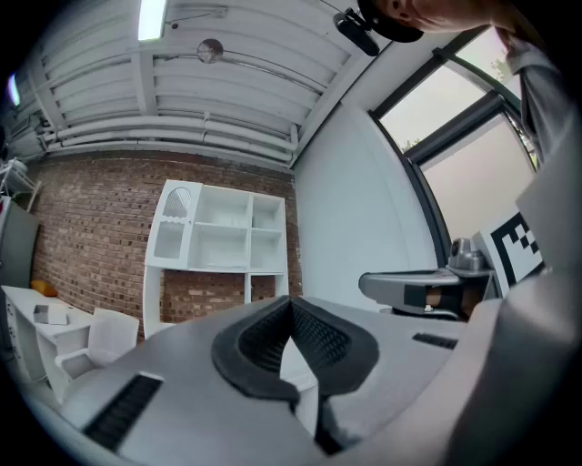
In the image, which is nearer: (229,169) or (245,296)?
(245,296)

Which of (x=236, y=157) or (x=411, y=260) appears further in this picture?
(x=236, y=157)

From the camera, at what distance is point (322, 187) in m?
1.30

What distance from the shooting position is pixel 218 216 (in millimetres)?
1165

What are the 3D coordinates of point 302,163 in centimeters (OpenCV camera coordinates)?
(15.5, -90.5, 171.0)

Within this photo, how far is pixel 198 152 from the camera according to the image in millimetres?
1310

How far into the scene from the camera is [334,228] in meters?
1.11

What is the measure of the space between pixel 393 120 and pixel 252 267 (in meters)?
1.84

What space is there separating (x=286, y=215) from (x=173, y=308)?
1.45 m

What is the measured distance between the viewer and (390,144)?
83.1 centimetres

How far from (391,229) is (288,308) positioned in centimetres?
82.6

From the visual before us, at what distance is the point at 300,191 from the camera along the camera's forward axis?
1676 millimetres

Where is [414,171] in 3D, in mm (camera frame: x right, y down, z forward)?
(826, -403, 695)

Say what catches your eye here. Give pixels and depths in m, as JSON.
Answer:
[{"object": "hutch", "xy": [218, 241], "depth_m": 1.106}]

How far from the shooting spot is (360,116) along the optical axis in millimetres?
882

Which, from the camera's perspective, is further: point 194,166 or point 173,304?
point 194,166

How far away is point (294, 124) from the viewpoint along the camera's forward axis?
148.8cm

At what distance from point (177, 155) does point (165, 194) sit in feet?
2.74
